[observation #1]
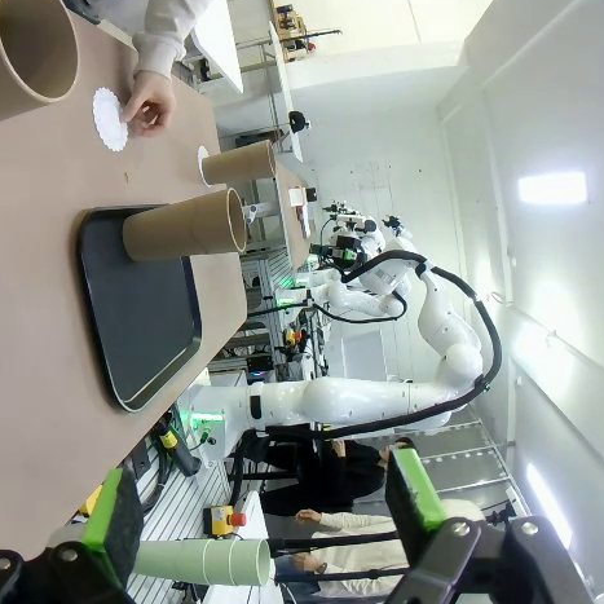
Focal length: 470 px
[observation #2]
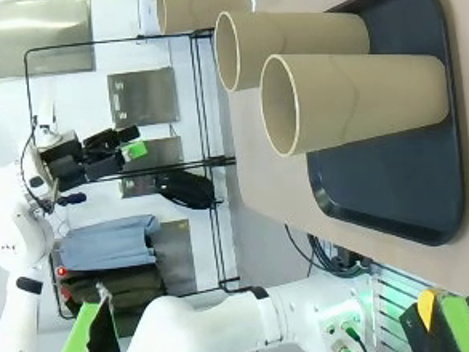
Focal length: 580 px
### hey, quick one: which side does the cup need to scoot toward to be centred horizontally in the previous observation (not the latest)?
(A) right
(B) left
(A)

